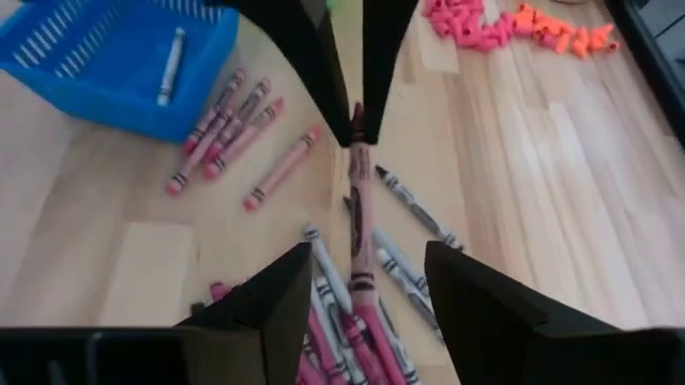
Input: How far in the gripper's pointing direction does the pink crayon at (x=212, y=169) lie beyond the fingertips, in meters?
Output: 0.140
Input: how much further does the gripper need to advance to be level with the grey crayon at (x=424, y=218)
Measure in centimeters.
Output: 14.8
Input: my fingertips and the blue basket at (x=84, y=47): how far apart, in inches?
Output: 11.1
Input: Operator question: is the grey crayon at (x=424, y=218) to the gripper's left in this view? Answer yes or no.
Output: No.
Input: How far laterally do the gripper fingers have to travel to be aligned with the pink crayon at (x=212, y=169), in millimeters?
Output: 102 to the left
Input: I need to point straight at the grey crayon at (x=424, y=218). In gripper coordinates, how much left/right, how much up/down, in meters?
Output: 0.053 to the right and 0.055 down
